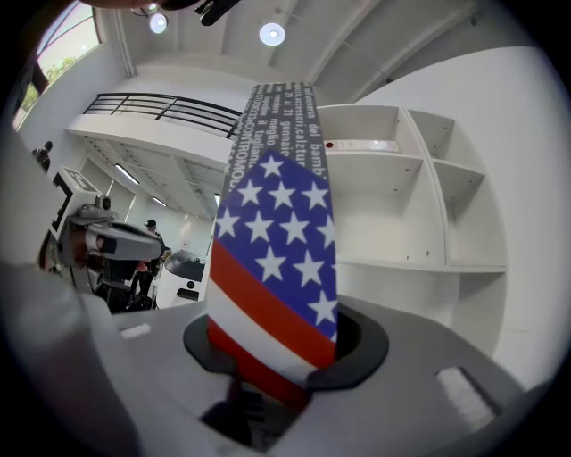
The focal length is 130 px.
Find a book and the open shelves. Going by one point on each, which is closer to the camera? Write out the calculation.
Book: at (277, 259), depth ≈ 5.5 cm
Open shelves: at (401, 205), depth ≈ 45.6 cm
Compare the depths: 5.5 < 45.6
Closer: book
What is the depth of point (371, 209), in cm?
51.8
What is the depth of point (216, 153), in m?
1.781
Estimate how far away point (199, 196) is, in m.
3.410
